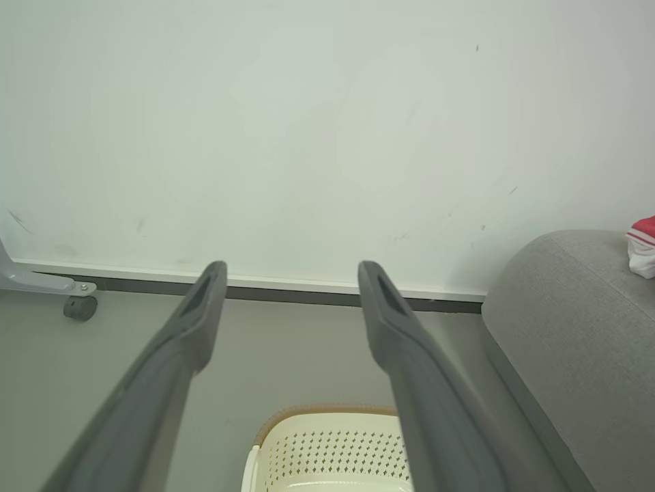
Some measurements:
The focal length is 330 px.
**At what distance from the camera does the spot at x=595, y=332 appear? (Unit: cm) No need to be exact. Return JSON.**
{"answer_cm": 50}

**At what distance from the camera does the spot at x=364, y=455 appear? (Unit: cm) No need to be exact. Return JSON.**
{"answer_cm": 50}

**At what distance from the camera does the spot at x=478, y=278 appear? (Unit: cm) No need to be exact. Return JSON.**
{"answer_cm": 87}

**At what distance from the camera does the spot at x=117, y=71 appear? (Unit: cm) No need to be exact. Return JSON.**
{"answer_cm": 53}

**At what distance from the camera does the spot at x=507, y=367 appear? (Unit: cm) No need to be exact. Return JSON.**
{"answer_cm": 66}

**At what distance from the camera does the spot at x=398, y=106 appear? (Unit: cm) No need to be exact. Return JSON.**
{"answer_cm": 63}

